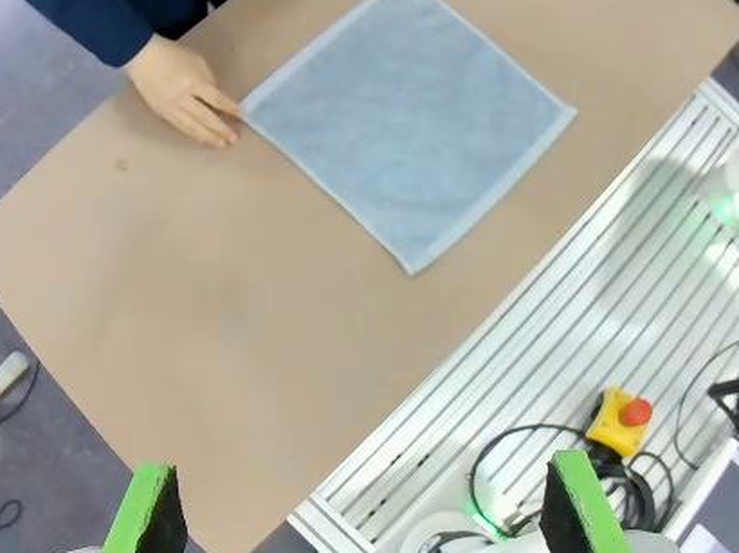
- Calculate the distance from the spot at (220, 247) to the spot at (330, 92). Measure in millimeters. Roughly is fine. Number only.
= 265
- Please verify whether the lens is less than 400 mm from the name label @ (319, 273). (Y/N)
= Not in the image.
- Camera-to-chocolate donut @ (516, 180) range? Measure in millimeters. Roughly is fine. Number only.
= Can't see any chocolate donut.
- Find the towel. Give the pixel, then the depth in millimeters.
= (408, 121), 880 mm
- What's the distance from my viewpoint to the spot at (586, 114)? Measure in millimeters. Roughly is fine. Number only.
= 892
